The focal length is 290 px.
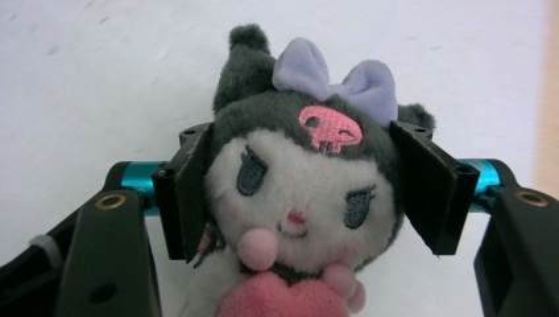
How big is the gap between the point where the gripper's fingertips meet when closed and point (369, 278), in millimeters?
62

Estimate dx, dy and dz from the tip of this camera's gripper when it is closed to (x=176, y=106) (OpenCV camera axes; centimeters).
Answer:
(-6.2, -3.4, 3.7)

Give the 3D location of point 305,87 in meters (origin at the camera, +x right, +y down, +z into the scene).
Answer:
(0.008, -0.022, 0.088)

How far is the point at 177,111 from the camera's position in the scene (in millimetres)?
148

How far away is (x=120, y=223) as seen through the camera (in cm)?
6.1

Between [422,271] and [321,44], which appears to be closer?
[422,271]

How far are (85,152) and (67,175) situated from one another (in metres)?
0.01

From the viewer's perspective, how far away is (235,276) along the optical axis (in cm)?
7.5

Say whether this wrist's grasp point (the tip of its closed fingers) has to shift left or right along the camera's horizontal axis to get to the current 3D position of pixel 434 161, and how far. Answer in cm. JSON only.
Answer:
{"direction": "right", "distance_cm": 3.5}

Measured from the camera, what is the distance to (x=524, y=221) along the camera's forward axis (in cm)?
6.0

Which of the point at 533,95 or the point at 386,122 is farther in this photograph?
the point at 533,95

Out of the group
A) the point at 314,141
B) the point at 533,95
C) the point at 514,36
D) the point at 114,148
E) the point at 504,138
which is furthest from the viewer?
the point at 514,36

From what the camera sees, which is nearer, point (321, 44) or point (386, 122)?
point (386, 122)

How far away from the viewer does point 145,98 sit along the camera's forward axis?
0.15 meters

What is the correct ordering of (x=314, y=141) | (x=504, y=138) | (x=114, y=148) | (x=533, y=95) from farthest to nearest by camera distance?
(x=533, y=95), (x=504, y=138), (x=114, y=148), (x=314, y=141)

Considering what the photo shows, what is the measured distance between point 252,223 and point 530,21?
0.969ft

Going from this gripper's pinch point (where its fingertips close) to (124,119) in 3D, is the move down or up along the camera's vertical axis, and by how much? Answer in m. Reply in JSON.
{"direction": "up", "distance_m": 0.026}

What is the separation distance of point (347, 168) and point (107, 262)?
0.196 ft

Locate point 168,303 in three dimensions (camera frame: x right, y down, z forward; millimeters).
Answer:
(-44, 58, 114)

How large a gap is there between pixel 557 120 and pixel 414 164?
183mm

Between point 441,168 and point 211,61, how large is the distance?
13.3 centimetres

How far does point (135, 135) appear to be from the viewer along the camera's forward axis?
0.456 ft

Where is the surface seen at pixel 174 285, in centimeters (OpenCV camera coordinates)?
(-4.3, 5.2, 11.6)

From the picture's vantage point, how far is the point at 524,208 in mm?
64

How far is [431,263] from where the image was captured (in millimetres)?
139

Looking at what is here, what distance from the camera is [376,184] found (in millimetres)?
82

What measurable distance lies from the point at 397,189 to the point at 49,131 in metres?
0.15
